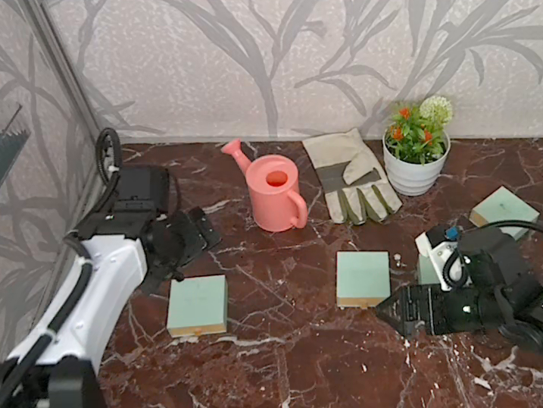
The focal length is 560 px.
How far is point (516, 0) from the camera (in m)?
1.025
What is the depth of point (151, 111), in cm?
121.6
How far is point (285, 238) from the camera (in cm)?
108.3
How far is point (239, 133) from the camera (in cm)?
127.1
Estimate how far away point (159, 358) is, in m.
0.923
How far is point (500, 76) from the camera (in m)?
1.154
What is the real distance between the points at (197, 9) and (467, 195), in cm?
63.7
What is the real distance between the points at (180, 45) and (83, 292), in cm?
68.0
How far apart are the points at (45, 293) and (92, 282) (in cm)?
61.4
